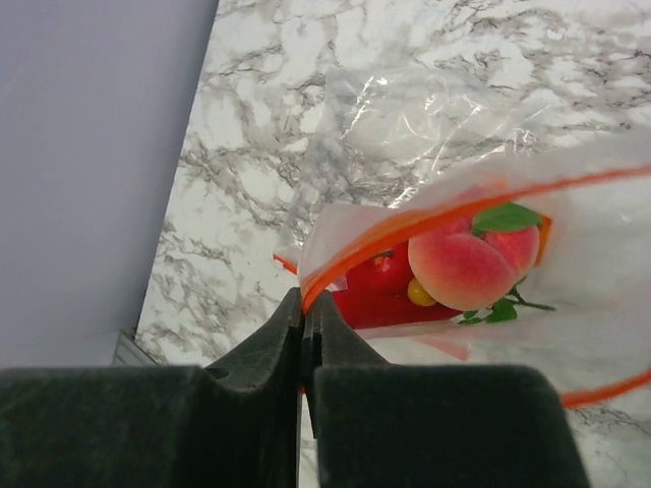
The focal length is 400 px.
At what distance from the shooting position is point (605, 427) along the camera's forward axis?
331 mm

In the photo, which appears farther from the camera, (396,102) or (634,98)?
(396,102)

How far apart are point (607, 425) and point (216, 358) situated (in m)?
0.484

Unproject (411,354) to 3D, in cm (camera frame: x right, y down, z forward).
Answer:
(9.0, 11.6, 42.8)

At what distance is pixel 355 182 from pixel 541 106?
20.5 cm

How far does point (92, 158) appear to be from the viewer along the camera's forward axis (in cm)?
59.7

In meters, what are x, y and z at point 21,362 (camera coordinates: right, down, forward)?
(-0.483, 0.184, 0.625)

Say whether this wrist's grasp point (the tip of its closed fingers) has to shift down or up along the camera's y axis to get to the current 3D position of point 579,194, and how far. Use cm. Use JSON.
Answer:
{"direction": "up", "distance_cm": 6.3}

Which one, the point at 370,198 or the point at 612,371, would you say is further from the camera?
the point at 370,198

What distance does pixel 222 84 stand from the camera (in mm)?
617

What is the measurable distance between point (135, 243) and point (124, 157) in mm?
155

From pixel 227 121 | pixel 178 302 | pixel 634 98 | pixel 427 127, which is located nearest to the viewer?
pixel 634 98

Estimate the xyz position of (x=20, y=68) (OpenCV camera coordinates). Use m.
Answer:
(-0.384, -0.222, 0.495)

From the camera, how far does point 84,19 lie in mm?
528

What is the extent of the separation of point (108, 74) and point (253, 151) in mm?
240

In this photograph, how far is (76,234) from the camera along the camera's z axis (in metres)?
0.618

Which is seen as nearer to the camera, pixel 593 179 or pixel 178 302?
pixel 593 179

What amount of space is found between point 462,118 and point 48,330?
2.253 ft

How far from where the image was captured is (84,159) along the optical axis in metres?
0.588

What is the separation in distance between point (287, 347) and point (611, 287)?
13.61 inches

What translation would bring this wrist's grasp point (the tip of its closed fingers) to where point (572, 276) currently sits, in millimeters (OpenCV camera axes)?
(222, 8, 200)

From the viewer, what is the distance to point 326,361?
8.0 cm

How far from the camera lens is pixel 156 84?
0.631m

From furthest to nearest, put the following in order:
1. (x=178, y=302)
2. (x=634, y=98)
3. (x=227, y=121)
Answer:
(x=178, y=302), (x=227, y=121), (x=634, y=98)

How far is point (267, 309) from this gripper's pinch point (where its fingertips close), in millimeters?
410

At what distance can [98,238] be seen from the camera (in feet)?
2.123

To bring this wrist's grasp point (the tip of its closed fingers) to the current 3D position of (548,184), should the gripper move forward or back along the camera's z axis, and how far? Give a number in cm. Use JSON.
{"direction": "forward", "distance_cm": 21.1}
